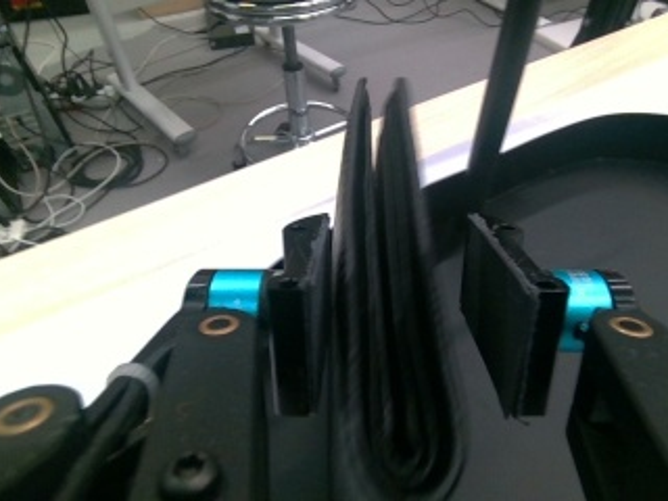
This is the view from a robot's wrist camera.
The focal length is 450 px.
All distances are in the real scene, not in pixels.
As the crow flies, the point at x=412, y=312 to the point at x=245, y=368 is 6.7 cm.
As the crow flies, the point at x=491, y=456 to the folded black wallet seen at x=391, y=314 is 7.3 cm.
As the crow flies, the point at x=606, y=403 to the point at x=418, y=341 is 5.4 cm.
